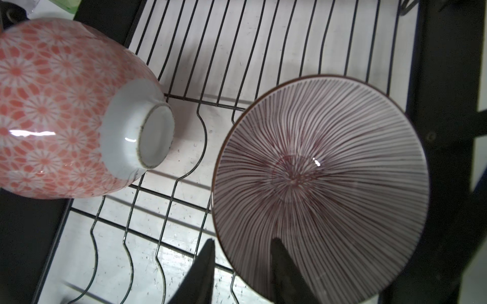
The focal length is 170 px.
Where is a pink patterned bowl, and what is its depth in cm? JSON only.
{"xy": [87, 121], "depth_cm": 8.6}
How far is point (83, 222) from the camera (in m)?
0.183
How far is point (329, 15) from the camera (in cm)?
16.8
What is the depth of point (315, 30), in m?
0.171
